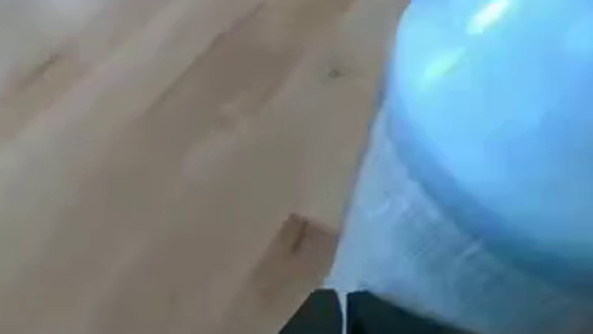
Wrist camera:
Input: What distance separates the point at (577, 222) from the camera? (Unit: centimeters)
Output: 7.8 cm from the camera.
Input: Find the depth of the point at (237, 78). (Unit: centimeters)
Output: Estimated at 32.2 cm.
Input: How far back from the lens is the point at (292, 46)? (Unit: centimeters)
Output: 34.4 cm from the camera.
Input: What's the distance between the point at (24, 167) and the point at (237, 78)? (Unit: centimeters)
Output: About 11.8 cm, straight-line.
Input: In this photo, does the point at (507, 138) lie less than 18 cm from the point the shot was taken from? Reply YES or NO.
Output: YES
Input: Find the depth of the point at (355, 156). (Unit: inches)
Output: About 11.5 in.
